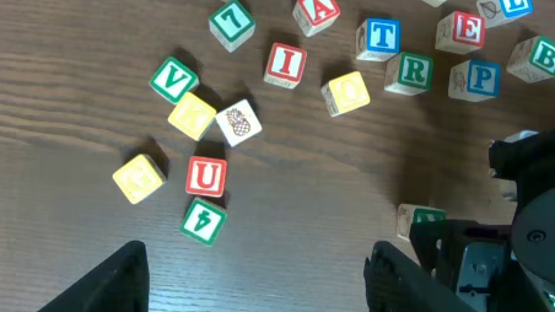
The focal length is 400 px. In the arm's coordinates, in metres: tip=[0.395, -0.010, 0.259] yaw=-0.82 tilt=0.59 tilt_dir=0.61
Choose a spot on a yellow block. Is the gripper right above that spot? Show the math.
Yellow block: at (193, 114)
Where the gripper would land: (224, 198)
Offset right in the image ~ -0.028 m
Offset up in the image ~ 0.070 m
Image right, in the arm's axes = (cos(yaw), sin(yaw)) = (cos(-0.82), sin(-0.82)) = (0.682, -0.731)
Image up, in the arm's axes = (-sin(yaw), cos(yaw)) = (0.731, 0.682)
Move = offset right * image right + offset up * image up = -0.028 * (0.682, -0.731) + 0.070 * (0.731, 0.682) = (0.032, 0.068) m
New position = tip + move = (0.395, -0.010) + (0.032, 0.068) = (0.427, 0.058) m
Length of the move = sqrt(0.032**2 + 0.068**2) = 0.075 m
Lined up (within 0.02 m)? 0.075 >= 0.02, so no
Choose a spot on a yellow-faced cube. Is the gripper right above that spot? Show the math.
Yellow-faced cube: at (138, 177)
Where the gripper would land: (224, 198)
Offset right in the image ~ -0.071 m
Offset up in the image ~ 0.017 m
Image right, in the arm's axes = (cos(yaw), sin(yaw)) = (cos(-0.82), sin(-0.82)) = (0.682, -0.731)
Image up, in the arm's axes = (-sin(yaw), cos(yaw)) = (0.731, 0.682)
Move = offset right * image right + offset up * image up = -0.071 * (0.682, -0.731) + 0.017 * (0.731, 0.682) = (-0.036, 0.063) m
New position = tip + move = (0.395, -0.010) + (-0.036, 0.063) = (0.359, 0.053) m
Length of the move = sqrt((-0.036)**2 + 0.063**2) = 0.073 m
Lined up (within 0.02 m)? 0.073 >= 0.02, so no
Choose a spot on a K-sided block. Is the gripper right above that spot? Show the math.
K-sided block: at (463, 26)
Where the gripper would land: (224, 198)
Offset right in the image ~ 0.212 m
Offset up in the image ~ 0.155 m
Image right, in the arm's axes = (cos(yaw), sin(yaw)) = (cos(-0.82), sin(-0.82)) = (0.682, -0.731)
Image up, in the arm's axes = (-sin(yaw), cos(yaw)) = (0.731, 0.682)
Move = offset right * image right + offset up * image up = 0.212 * (0.682, -0.731) + 0.155 * (0.731, 0.682) = (0.258, -0.049) m
New position = tip + move = (0.395, -0.010) + (0.258, -0.049) = (0.653, -0.059) m
Length of the move = sqrt(0.258**2 + (-0.049)**2) = 0.263 m
Lined up (within 0.02 m)? 0.263 >= 0.02, so no
